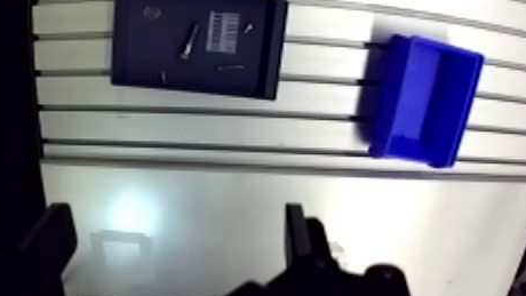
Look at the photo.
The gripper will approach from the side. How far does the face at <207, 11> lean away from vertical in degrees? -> approx. 88 deg
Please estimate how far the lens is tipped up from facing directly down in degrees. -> approx. 19 deg
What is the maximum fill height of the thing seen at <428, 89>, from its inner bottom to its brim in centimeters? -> approx. 7 centimetres
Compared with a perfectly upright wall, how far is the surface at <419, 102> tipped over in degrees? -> approx. 89 deg
